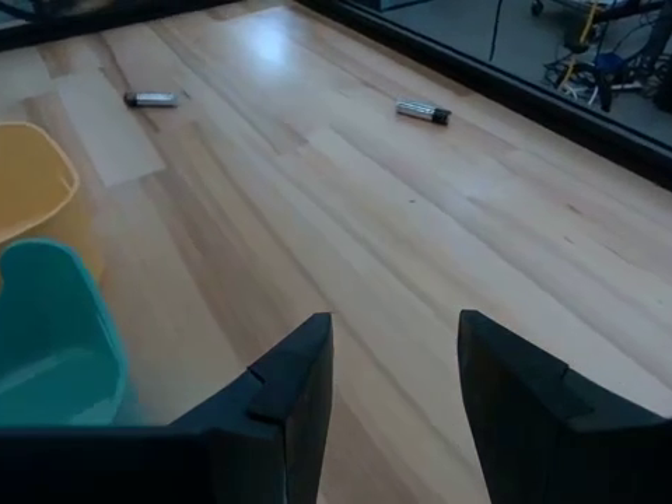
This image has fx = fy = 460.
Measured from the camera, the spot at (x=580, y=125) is 0.32 m away.
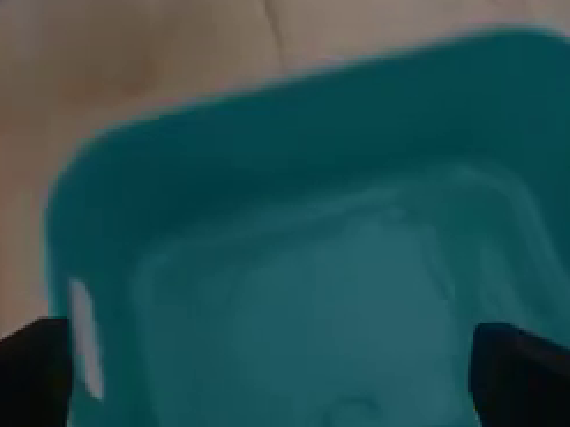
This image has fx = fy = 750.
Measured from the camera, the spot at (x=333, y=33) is 0.28 m away.
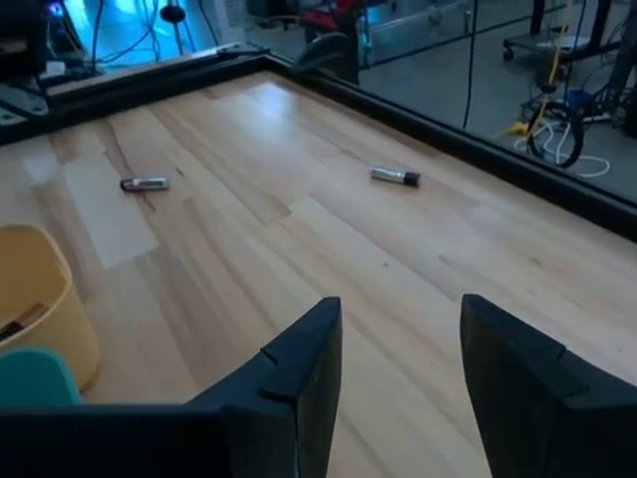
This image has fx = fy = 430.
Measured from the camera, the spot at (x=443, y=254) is 0.29 m away.
